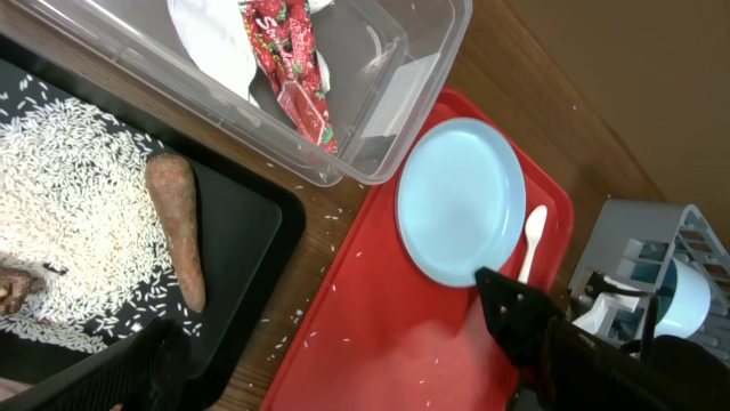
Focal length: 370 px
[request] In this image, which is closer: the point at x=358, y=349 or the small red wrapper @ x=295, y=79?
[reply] The small red wrapper @ x=295, y=79 is closest.
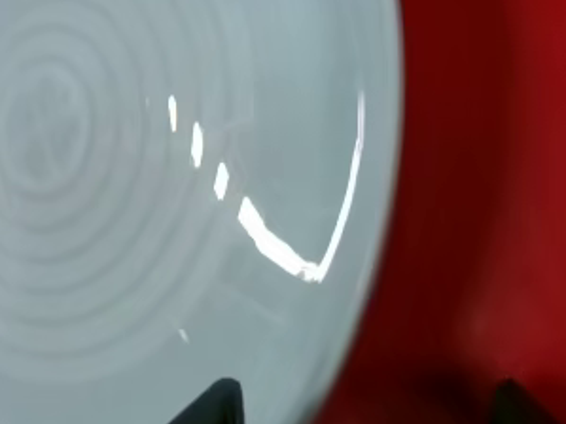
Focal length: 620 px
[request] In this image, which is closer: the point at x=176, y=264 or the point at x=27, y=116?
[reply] The point at x=176, y=264 is closest.
